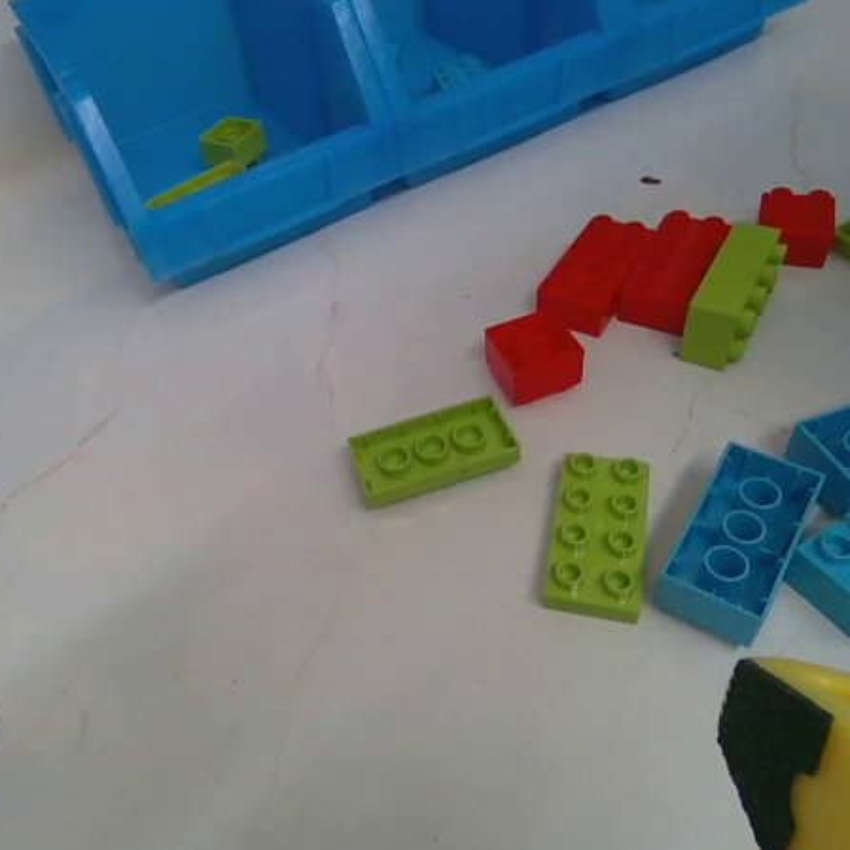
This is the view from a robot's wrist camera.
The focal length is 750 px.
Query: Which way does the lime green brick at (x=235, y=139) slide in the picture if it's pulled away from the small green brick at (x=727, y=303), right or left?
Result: left
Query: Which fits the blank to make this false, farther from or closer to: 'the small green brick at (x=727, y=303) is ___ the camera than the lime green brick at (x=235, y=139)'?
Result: farther from
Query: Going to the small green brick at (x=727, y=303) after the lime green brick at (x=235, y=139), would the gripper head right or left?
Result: right
